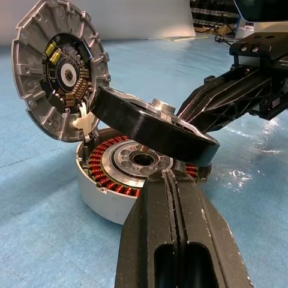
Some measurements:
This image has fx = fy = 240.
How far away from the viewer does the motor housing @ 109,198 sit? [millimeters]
132 millimetres.
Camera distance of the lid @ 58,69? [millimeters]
149 millimetres.
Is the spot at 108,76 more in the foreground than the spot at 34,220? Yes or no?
No.
